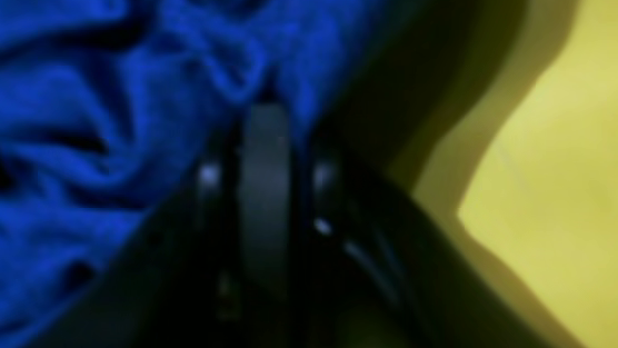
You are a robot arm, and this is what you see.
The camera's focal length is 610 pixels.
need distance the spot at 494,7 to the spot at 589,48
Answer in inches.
0.7 inches
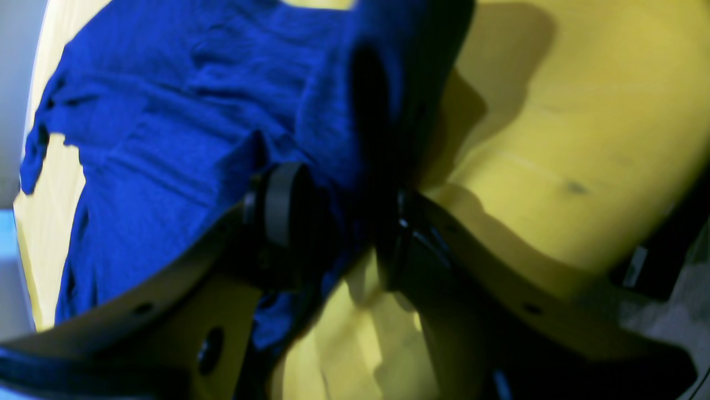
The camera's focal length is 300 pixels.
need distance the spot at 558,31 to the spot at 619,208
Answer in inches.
2.3 inches
